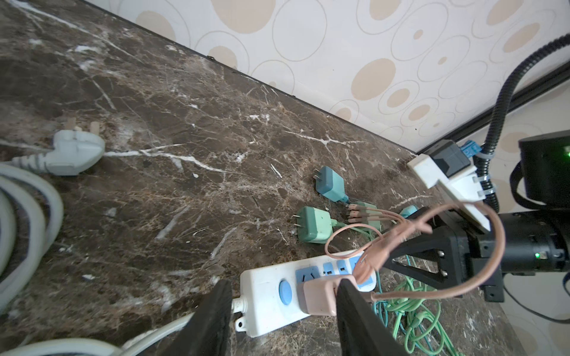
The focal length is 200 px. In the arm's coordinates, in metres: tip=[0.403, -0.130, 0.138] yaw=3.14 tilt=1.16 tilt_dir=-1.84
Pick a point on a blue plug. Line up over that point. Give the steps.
Blue plug: at (329, 182)
Going straight down, the gripper lands at: (207, 312)
Gap right in the image ≈ 0.150 m
Gap up in the image ≈ 0.166 m
Image right, in the arm's axes = (cos(yaw), sin(yaw)) = (cos(3.14), sin(3.14)) = (-1.000, 0.002)
Image up, in the arm's axes = (-sin(yaw), cos(yaw)) = (-0.002, -1.000)
Move = gap right * image right + gap up * image up = 0.150 * (-1.000, 0.002) + 0.166 * (-0.002, -1.000) = (-0.150, -0.166) m
Goal = tip + move = (0.403, -0.130) + (-0.150, -0.166) = (0.253, -0.296) m
Length of the move = sqrt((-0.150)^2 + (-0.166)^2) = 0.224 m
Lined up before the move (within 0.02 m)? 0.224 >= 0.02, so no
